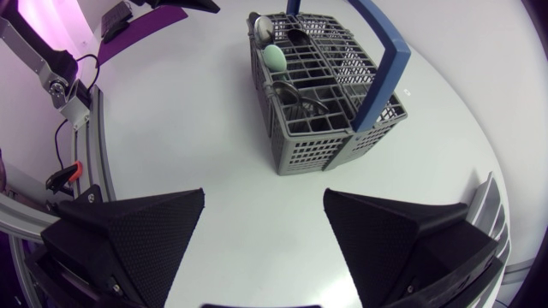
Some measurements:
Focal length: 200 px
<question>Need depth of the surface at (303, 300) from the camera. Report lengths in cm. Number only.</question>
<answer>19.1</answer>
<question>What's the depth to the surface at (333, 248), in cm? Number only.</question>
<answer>22.4</answer>
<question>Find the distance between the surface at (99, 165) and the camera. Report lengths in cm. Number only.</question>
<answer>23.8</answer>
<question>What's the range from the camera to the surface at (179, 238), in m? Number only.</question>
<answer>0.081</answer>
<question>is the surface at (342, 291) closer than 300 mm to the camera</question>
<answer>yes</answer>
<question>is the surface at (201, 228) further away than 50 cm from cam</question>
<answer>no</answer>
